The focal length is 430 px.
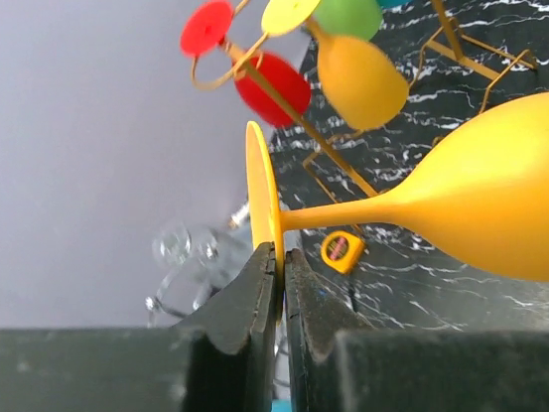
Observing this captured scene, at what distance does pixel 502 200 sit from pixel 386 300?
0.46 m

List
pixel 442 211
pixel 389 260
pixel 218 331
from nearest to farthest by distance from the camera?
pixel 218 331 → pixel 442 211 → pixel 389 260

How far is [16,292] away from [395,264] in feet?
1.67

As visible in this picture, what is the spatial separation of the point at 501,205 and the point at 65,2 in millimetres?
635

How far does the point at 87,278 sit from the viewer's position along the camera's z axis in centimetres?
63.3

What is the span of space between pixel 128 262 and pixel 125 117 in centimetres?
22.4

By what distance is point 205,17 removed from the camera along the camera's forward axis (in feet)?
1.60

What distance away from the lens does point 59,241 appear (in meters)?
0.60

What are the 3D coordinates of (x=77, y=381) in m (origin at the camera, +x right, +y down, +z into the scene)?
(-0.014, 0.013, 0.031)

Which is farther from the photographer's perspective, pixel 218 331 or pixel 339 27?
pixel 339 27

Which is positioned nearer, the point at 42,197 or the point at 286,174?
the point at 42,197

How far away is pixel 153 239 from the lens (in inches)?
27.81

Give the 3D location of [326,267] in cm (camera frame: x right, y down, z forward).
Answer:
(7.8, 9.3, 64.7)

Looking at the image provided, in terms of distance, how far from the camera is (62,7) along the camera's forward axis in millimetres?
583

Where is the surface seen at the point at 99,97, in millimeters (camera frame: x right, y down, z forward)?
(-254, -158, 628)

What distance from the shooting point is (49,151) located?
58.5 cm

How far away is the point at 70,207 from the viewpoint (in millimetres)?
610

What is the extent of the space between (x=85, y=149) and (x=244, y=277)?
580 mm

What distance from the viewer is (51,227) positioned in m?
0.59

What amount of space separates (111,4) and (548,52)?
24.95 inches

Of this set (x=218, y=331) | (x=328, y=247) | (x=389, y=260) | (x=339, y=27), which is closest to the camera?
(x=218, y=331)

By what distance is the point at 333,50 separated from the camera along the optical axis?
0.44 m

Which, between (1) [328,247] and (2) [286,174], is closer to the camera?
(1) [328,247]
